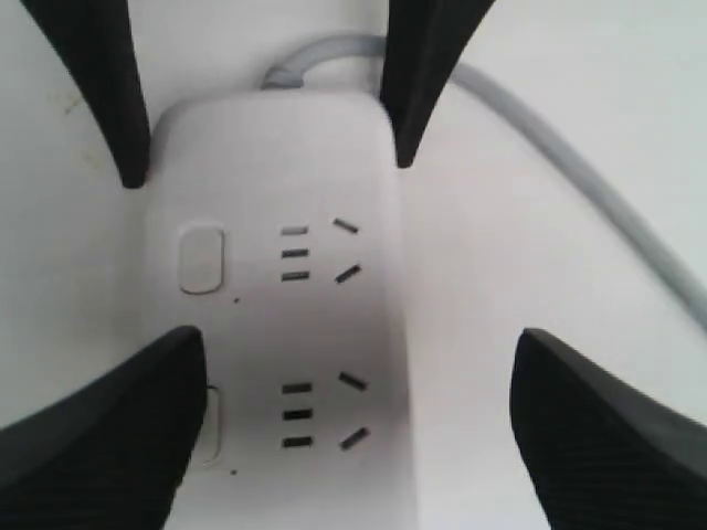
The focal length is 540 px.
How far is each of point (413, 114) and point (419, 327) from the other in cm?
6.6

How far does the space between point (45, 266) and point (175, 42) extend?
88 millimetres

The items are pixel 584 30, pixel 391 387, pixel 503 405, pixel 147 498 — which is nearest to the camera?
pixel 147 498

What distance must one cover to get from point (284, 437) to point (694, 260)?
0.141 metres

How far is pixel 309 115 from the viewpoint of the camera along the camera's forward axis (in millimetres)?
158

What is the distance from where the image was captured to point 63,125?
0.186 meters

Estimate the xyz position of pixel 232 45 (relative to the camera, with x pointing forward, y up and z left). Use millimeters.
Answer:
(193, 70, 42)

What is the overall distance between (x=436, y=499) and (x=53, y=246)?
14.2cm

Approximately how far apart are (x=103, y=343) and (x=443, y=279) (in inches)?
4.22

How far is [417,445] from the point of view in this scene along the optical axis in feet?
0.537

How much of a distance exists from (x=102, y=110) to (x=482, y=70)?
0.125 meters

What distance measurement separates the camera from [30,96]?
188 millimetres

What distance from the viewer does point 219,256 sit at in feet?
0.485

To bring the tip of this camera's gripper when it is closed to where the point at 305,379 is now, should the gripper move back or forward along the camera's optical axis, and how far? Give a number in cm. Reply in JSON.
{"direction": "forward", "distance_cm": 2.1}

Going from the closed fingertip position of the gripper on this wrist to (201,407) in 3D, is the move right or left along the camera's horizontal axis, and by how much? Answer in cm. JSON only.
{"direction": "left", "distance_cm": 3.4}

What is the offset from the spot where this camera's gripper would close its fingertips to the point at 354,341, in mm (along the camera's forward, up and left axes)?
(24, 8, 1)

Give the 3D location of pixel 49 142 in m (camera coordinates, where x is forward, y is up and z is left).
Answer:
(0.184, 0.034, 0.102)

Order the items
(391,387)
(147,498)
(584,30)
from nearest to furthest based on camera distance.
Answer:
1. (147,498)
2. (391,387)
3. (584,30)

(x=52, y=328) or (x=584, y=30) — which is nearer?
(x=52, y=328)

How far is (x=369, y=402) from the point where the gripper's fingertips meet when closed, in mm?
22

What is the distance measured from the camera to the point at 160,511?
99 mm

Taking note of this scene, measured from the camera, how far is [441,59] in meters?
0.147

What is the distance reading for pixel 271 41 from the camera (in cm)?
19.4

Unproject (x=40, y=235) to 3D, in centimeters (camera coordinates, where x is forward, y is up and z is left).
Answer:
(17.6, 0.3, 10.0)

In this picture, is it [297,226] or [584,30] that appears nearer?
[297,226]

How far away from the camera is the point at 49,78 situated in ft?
0.623
